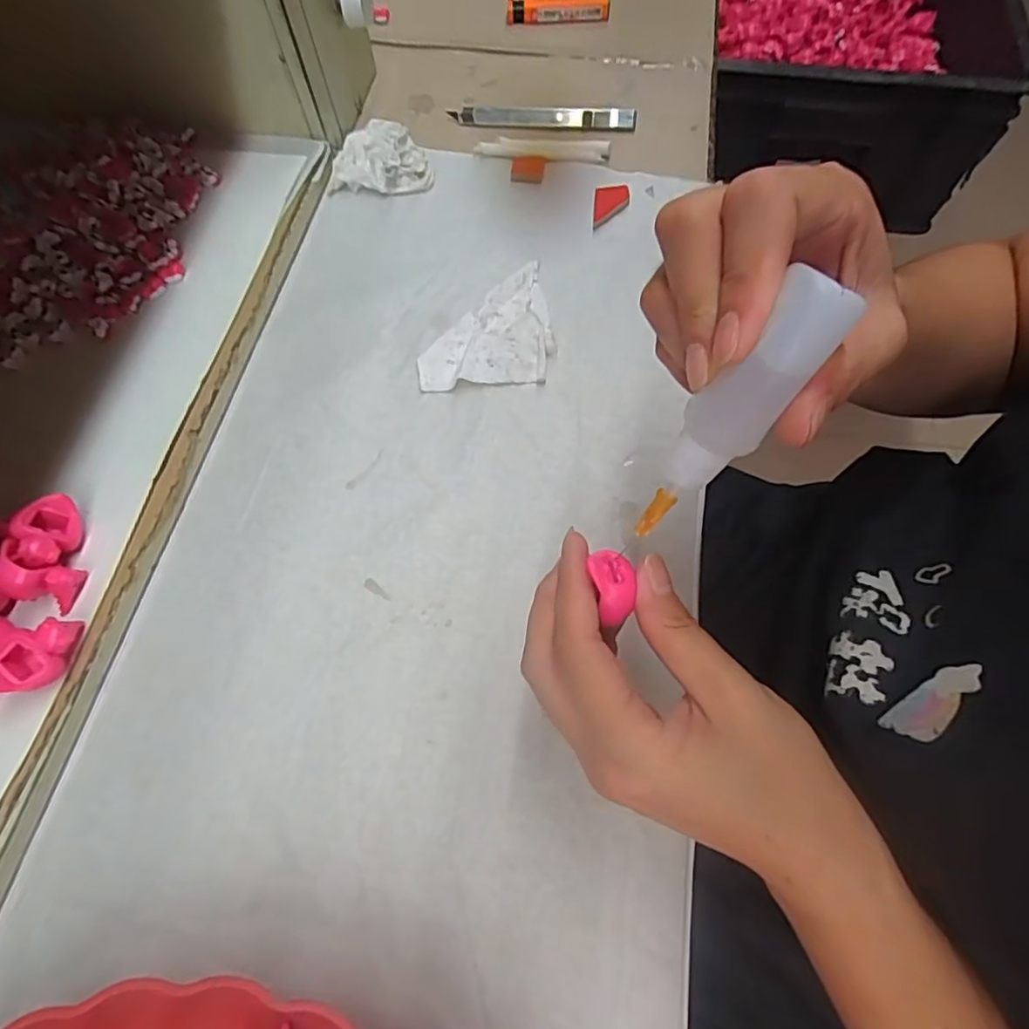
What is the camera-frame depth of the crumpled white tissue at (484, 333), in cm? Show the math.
Edges: (421, 354), (554, 353)
True span across the view ≈ 7.6 cm
Apparent span = √((554 - 421)² + (354 - 353)²) = 133 px
Focal length ≈ 580 px
Distance = focal length × true span / apparent span = 580 × 7.6 / 133 = 33.1 cm
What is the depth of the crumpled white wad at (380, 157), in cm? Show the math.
Edges: (330, 174), (434, 174)
True span across the view ≈ 6.9 cm
Apparent span = 434 - 330 = 104 px
Distance = focal length × true span / apparent span = 580 × 6.9 / 104 = 38.5 cm
